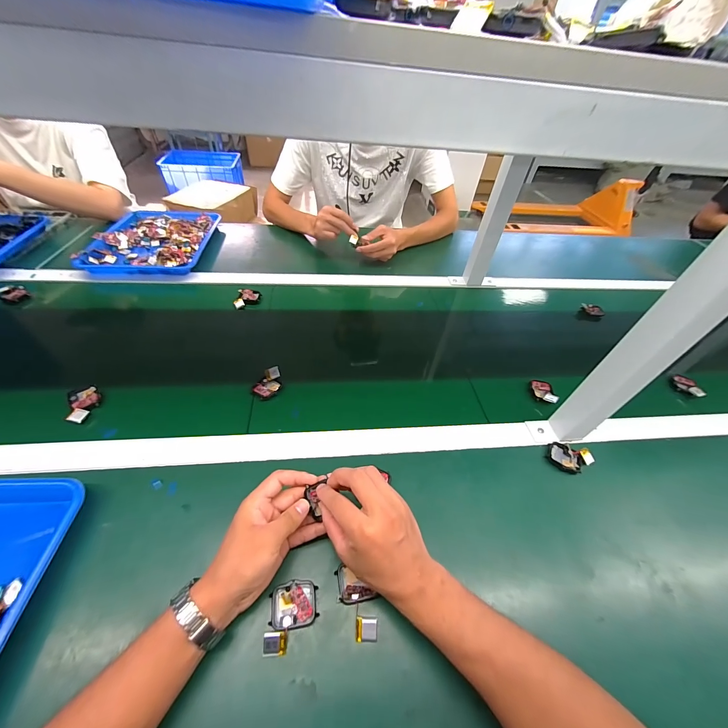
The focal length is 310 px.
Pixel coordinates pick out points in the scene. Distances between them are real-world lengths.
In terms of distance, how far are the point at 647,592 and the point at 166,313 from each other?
4.908ft

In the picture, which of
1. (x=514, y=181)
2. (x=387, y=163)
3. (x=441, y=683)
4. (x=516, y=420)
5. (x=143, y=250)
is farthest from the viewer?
(x=387, y=163)

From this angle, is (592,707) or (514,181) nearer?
(592,707)

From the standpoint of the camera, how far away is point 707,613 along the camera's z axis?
0.338m

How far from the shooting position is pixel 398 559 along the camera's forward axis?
0.914 ft

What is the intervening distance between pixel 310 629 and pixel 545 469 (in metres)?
0.357

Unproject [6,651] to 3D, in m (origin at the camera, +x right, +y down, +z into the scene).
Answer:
(-0.310, 0.249, 0.267)

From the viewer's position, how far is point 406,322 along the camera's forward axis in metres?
1.112

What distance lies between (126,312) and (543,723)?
4.784ft

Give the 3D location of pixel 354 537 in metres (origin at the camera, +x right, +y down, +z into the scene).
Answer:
(-0.008, 0.154, 0.274)

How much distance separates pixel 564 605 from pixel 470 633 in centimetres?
15.3

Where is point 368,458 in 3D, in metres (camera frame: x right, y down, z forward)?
(0.006, 0.133, 0.434)

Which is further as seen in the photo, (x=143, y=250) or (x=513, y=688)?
(x=143, y=250)

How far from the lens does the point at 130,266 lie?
670 mm

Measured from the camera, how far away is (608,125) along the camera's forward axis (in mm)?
214

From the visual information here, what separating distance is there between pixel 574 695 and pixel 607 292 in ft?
2.386

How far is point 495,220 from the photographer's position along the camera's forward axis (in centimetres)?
64.8

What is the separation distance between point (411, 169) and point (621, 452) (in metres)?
0.841

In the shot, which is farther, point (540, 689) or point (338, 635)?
point (338, 635)

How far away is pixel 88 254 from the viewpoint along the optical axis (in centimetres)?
66.8

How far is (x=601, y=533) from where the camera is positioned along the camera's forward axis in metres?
0.390

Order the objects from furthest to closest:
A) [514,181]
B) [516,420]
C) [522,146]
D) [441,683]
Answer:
[514,181], [516,420], [441,683], [522,146]

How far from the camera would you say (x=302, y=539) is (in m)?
0.343
